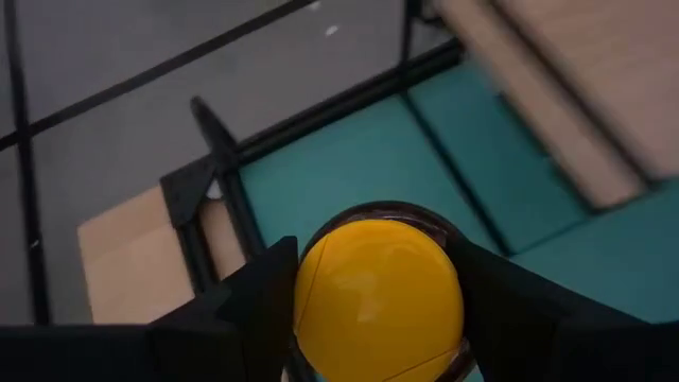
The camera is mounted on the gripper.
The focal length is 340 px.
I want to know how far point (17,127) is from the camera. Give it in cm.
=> I'd estimate 139.5 centimeters.
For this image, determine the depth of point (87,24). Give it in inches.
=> Roughly 60.8 inches.
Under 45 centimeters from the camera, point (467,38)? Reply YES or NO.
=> YES
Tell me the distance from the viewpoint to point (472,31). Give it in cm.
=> I'd estimate 21.2 centimeters.
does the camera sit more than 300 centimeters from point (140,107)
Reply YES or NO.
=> NO
